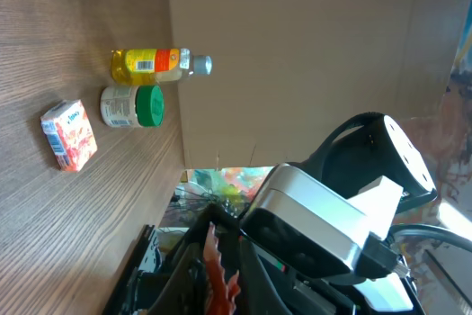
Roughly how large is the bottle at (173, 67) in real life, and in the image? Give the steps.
Real size ≈ 16.5 cm
Opposite edges: (111, 67), (211, 67)
Apparent size = 211 - 111 = 100 px
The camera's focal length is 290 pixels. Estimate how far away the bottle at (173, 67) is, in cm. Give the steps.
Distance = focal length · real size / apparent size = 290 · 16.5 / 100 = 47.9 cm
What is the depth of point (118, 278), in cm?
50.6
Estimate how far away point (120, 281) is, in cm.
50.6
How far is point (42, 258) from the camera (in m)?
0.325
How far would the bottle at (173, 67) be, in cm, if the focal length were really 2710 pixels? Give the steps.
Distance = focal length · real size / apparent size = 2710 · 16.5 / 100 = 447.1 cm
